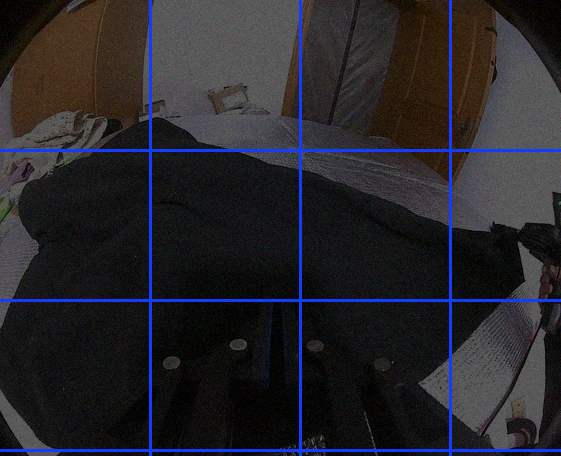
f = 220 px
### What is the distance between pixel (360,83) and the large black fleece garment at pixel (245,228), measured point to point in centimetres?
Best guess: 186.9 centimetres.

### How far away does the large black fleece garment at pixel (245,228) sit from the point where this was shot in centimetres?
15.7 centimetres.

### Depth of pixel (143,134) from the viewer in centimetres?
22.3 centimetres.

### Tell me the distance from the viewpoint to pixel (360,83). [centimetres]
About 129.1 centimetres.

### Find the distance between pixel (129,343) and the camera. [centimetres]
8.7 centimetres, roughly.

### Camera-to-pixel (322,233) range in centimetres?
Around 16.7 centimetres.

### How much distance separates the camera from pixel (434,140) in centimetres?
Estimated at 87.3 centimetres.

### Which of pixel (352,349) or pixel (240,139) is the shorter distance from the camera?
Going with pixel (352,349).

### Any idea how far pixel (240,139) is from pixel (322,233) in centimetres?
~26.3 centimetres

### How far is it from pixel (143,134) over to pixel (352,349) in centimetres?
Straight line: 33.1 centimetres.

